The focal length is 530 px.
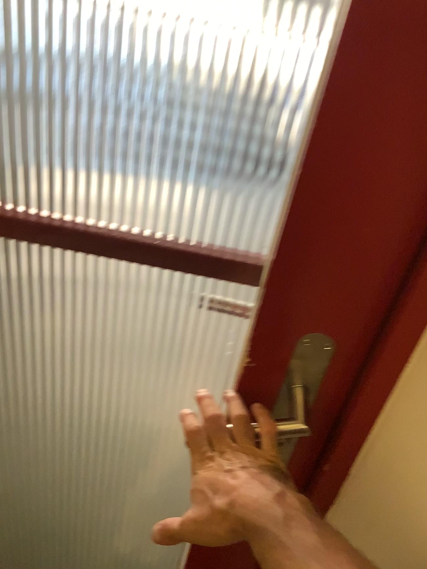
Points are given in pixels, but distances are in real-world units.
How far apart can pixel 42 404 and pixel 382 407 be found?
1.45m

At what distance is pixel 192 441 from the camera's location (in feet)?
1.76

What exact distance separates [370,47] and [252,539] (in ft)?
1.21

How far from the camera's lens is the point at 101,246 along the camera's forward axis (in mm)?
564

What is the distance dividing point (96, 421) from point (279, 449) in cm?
127

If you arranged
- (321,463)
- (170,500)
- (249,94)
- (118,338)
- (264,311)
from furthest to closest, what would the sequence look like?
(118,338) → (170,500) → (249,94) → (321,463) → (264,311)

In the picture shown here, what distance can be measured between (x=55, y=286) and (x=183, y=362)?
0.68 metres

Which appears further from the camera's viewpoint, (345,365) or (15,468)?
(15,468)

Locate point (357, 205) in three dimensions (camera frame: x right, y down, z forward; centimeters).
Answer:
(12, -7, 44)

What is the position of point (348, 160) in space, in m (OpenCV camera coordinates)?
(0.11, -0.10, 0.42)

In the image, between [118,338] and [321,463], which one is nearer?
[321,463]

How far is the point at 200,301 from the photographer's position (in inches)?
53.7

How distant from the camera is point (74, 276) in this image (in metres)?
2.34

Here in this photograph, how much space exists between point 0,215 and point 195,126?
678 mm

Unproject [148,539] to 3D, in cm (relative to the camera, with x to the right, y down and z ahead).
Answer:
(-16, 64, 131)

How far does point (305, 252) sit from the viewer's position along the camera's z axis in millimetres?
473

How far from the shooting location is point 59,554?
4.48 feet

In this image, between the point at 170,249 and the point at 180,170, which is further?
the point at 180,170

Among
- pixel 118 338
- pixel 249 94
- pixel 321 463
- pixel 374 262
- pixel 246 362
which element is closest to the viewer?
pixel 374 262

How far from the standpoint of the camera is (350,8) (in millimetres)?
366

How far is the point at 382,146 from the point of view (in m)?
0.41

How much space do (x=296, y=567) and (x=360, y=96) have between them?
1.09ft

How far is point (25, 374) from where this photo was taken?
5.99ft
